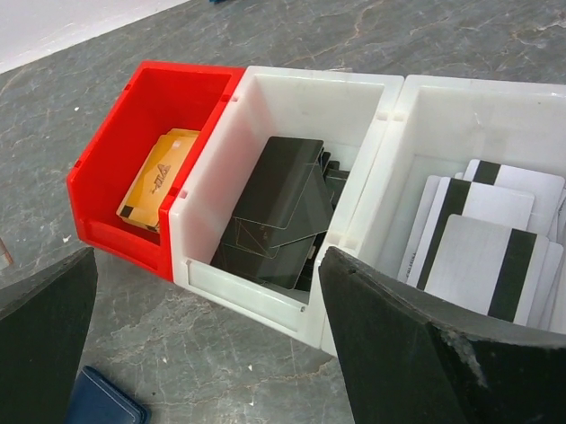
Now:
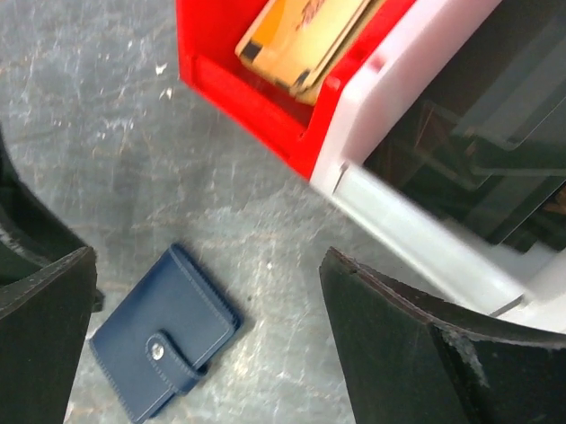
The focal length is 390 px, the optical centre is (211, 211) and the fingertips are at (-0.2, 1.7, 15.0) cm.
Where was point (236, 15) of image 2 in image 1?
[114, 192]
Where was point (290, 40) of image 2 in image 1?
[149, 200]
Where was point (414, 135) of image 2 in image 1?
[234, 238]
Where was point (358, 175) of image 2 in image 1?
[198, 264]
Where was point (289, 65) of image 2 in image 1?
[151, 214]
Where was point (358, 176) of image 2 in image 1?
[198, 265]
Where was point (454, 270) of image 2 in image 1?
[267, 307]
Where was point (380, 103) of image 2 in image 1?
[198, 218]
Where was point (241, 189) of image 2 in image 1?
[135, 308]
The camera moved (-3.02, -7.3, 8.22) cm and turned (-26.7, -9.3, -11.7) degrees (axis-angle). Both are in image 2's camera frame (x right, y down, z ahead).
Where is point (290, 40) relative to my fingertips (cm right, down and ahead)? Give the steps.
Match in image 1: (149, 200)
Lens distortion: small
With the camera's turn undone = (149, 200) rotated by (26.7, 9.3, 11.7) degrees = (234, -5)
Shift in x = 234 - 290 = -56 px
Pixels from centre = 234 - 211 = 23 px
Depth = (focal length · move right - pixels from centre · move ahead) / shift = (390 · (-3.02) - 23 · 8.22) / (-56) = (-1177.8 - 189.06) / (-56) = -1366.86 / (-56) = 24.4 cm
Right of the camera = (x - centre x) · depth / focal length = (290 - 211) · 24.4 / 390 = 4.9 cm
Down from the camera = (y - centre y) · depth / focal length = (40 - 211) · 24.4 / 390 = -10.7 cm
Offset = (right, down, depth) - fingertips = (4.9, -10.7, 24.4) - (-0.2, 1.7, 15.0) = (5.1, -12.4, 9.4) cm
Between the fingers? no
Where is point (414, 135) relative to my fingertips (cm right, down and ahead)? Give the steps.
Match in image 1: (234, 238)
Lens distortion: small
With the camera's turn undone = (234, 238) rotated by (26.7, 9.3, 11.7) degrees = (317, 59)
Shift in x = 317 - 414 = -97 px
Pixels from centre = 317 - 211 = 106 px
Depth = (focal length · move right - pixels from centre · move ahead) / shift = (390 · (-3.02) - 106 · 8.22) / (-97) = (-1177.8 - 871.32) / (-97) = -2049.12 / (-97) = 21.1 cm
Right of the camera = (x - centre x) · depth / focal length = (414 - 211) · 21.1 / 390 = 11.0 cm
Down from the camera = (y - centre y) · depth / focal length = (135 - 211) · 21.1 / 390 = -4.1 cm
Offset = (right, down, depth) - fingertips = (11.0, -4.1, 21.1) - (-0.2, 1.7, 15.0) = (11.2, -5.8, 6.1) cm
Between the fingers? no
